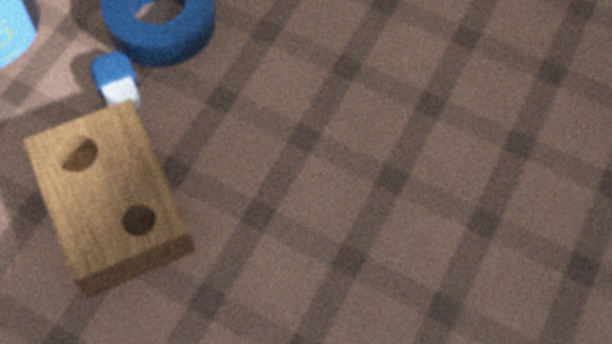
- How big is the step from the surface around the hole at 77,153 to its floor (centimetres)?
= 1.4
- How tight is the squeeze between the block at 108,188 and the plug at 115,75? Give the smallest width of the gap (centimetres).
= 0.9
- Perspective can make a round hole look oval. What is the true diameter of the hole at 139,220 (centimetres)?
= 1.6
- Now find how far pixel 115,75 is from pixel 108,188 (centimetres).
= 7.3
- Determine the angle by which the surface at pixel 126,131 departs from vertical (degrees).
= 90
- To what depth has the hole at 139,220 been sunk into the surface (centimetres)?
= 2.6
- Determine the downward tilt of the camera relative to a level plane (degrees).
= 64
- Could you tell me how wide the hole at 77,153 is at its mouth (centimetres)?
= 2.0
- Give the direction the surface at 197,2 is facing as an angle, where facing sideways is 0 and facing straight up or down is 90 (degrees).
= 90
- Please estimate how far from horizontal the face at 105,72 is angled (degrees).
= 2
